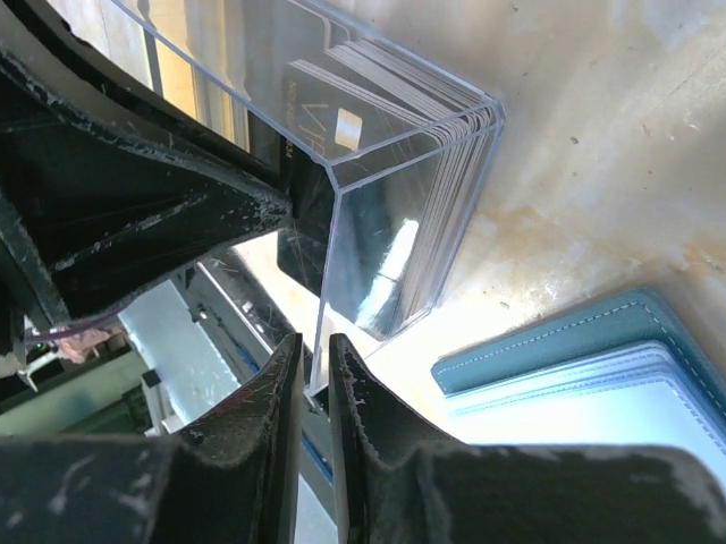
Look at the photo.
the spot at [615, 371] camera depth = 5.3 inches.
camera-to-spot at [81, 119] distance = 3.9 inches.
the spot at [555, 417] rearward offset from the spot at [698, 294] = 1.3 inches.
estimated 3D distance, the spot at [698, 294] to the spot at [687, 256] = 0.4 inches.
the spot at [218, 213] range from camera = 5.7 inches.
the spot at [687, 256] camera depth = 4.7 inches.
